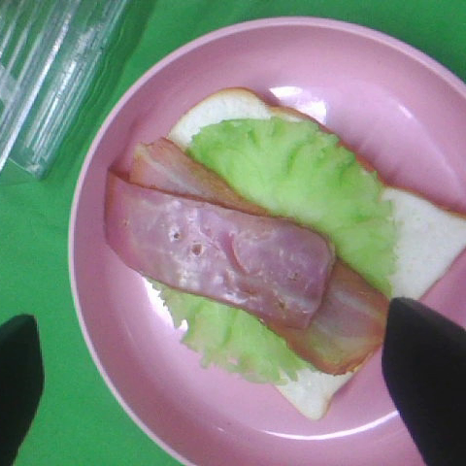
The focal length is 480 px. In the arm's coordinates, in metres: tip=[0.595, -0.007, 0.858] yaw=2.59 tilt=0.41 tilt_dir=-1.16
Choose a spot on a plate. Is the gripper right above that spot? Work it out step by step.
Plate: pixel (432, 140)
Where the gripper would land: (272, 259)
Error right in the picture: about 0.061 m
Error up in the picture: about 0.052 m
Picture right, in the arm's axes = (cos(yaw), sin(yaw)) = (cos(2.59), sin(2.59)) = (-0.852, 0.524)
Picture up, in the arm's axes = (-sin(yaw), cos(yaw)) = (-0.524, -0.852)
Move = error right * picture right + error up * picture up = 0.061 * (-0.852, 0.524) + 0.052 * (-0.524, -0.852) = (-0.079, -0.012) m
Target = tip + move = (0.595, -0.007) + (-0.079, -0.012) = (0.516, -0.019) m
Length of the move = sqrt((-0.079)^2 + (-0.012)^2) = 0.080 m
Lined up (within 0.02 m)? 0.080 >= 0.02, so no
